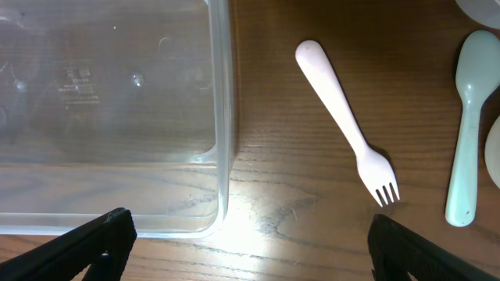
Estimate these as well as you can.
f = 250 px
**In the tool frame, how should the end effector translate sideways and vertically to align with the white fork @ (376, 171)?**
right by 10.8 cm and down by 4.2 cm

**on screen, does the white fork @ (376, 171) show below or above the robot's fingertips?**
above

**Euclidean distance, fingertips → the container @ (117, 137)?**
19.7 cm

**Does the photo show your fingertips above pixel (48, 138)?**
no

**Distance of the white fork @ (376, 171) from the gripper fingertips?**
16.1 cm

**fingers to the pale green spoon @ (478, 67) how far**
21.6 cm

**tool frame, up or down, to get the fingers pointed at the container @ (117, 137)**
down

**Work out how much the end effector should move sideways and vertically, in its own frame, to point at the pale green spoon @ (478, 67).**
right by 17.2 cm and up by 4.2 cm

